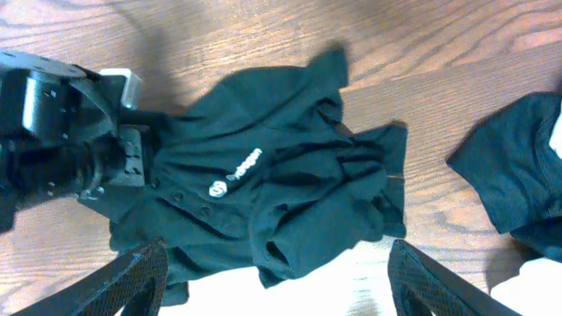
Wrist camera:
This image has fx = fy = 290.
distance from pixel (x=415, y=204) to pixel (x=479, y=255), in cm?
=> Approx. 10.2 cm
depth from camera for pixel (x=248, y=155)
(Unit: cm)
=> Approx. 38.9 cm
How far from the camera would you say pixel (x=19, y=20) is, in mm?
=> Approx. 451 mm
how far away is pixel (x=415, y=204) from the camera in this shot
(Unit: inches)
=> Approx. 14.6 in
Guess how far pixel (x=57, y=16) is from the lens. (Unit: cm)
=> Approx. 44.1 cm
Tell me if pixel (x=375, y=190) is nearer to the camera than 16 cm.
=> No
